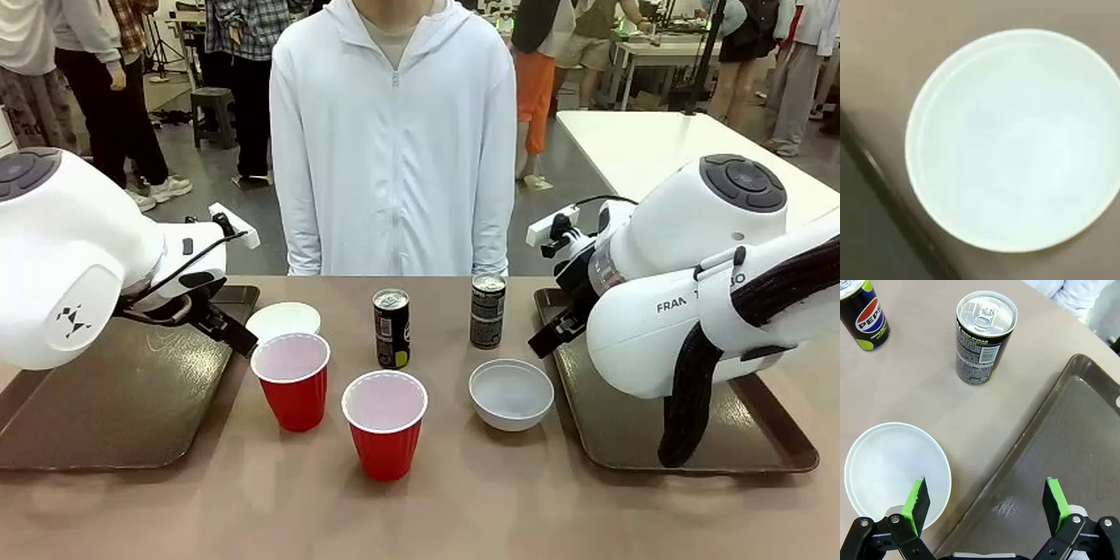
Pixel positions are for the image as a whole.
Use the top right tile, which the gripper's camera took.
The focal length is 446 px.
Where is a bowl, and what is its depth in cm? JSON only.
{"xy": [1018, 138], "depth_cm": 25.1}
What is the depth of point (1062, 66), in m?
0.217
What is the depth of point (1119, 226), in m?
0.241
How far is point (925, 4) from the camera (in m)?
0.295
